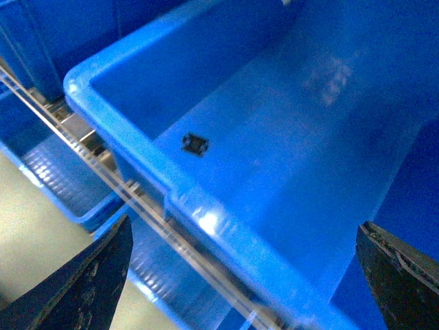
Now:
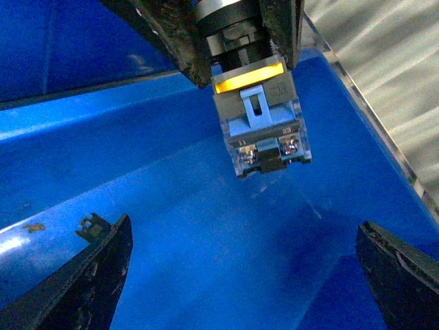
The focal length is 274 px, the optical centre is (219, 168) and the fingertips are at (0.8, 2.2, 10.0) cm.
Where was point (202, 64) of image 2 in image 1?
out of view
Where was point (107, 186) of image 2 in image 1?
[191, 112]
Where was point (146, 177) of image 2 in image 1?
[219, 99]
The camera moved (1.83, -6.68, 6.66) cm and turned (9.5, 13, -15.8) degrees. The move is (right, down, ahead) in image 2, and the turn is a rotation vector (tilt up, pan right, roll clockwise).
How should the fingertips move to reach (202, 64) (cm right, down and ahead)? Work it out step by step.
Match in image 1: out of view, so can't triangulate
Depth ≈ 11.1 cm
Right of the camera = (x - centre x) * depth / focal length = (202 - 219) * 11.1 / 274 = -0.7 cm
Down from the camera = (y - centre y) * depth / focal length = (64 - 168) * 11.1 / 274 = -4.2 cm
Offset = (right, down, depth) - fingertips = (-0.7, -4.2, 11.1) - (0.8, 2.2, 10.0) = (-1.5, -6.4, 1.1) cm
Between the fingers? no
